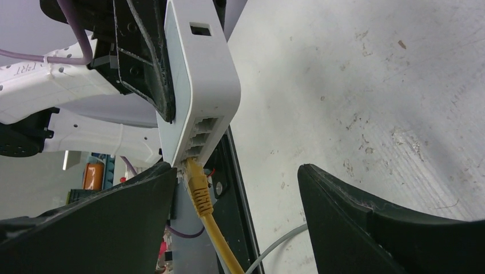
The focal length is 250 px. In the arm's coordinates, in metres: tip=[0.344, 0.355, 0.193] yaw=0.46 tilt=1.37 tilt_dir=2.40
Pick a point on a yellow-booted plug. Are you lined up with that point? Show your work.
Yellow-booted plug: pixel (196, 178)
Where the gripper would land if it went straight down: (401, 180)
Offset right in the picture ≈ -0.008 m
Offset up in the picture ≈ -0.007 m
Picture right, in the arm's axes = (cos(yaw), sin(yaw)) = (cos(0.46), sin(0.46)) = (0.896, 0.444)
Picture up, in the arm's axes = (-sin(yaw), cos(yaw)) = (-0.444, 0.896)
Move = offset right × picture right + offset up × picture up = -0.008 × (0.896, 0.444) + (-0.007) × (-0.444, 0.896) = (-0.004, -0.010) m
Target = tip + move = (0.344, 0.355) + (-0.004, -0.010) = (0.340, 0.345) m
Distance to move = √((-0.004)² + (-0.010)²) = 0.011 m
Lined up (within 0.02 m)? 0.011 < 0.02, so yes
